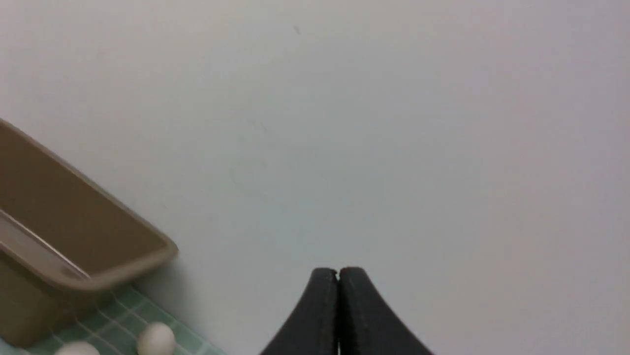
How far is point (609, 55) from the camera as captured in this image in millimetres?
510

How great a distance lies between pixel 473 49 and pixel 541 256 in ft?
0.855

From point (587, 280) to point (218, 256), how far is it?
1.512 ft

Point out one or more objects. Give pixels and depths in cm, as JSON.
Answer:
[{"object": "wall", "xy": [394, 124], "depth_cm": 54.7}]

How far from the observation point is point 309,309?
92mm

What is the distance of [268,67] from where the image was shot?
559 millimetres

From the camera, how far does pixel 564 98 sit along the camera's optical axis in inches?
20.45

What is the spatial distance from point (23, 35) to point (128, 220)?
0.282 meters

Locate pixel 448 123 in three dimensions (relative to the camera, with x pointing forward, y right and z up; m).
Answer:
(0.538, 0.149, 0.075)

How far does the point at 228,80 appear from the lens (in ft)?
1.859

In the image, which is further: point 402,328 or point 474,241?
point 474,241

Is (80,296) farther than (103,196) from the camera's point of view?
No

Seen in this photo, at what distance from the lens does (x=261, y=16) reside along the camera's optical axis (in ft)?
1.811

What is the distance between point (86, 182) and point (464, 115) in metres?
0.478

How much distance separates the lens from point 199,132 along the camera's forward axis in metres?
0.578

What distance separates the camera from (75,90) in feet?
1.927

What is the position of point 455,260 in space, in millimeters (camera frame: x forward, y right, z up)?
(553, 162, -92)

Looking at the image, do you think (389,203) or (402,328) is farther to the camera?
(389,203)
